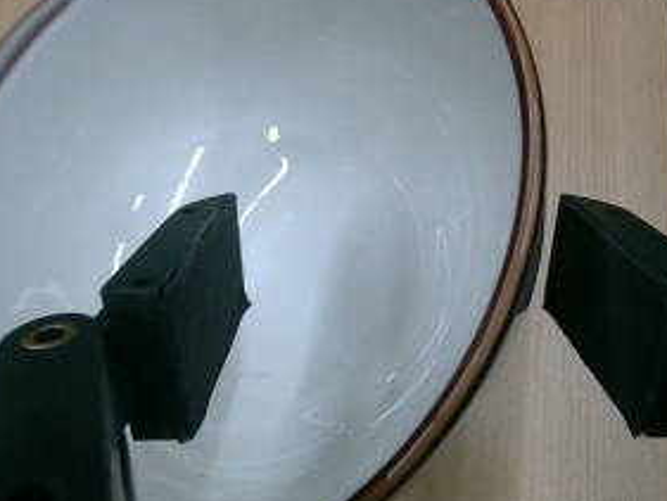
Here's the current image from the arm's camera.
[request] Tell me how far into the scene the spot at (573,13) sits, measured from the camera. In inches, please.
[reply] Its depth is about 8.5in.
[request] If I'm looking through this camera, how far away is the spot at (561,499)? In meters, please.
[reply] About 0.158m from the camera.
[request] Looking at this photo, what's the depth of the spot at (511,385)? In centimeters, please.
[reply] About 17.1cm from the camera.
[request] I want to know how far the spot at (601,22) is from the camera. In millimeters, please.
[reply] About 211mm.
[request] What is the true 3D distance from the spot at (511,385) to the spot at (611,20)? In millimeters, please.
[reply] Close to 161mm.
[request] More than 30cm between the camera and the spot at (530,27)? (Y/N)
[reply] N
